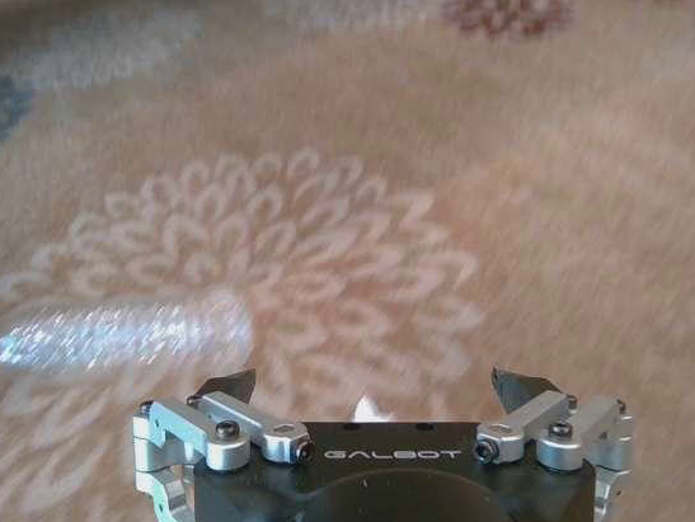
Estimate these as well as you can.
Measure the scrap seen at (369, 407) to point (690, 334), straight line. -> 252 millimetres
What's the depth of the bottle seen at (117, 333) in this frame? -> 428 millimetres
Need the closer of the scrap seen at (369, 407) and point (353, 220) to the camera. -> the scrap seen at (369, 407)
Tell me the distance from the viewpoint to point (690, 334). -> 374 millimetres
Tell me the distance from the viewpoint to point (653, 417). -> 335 millimetres
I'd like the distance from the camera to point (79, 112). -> 703 millimetres
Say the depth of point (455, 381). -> 367 millimetres
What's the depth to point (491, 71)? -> 672 millimetres
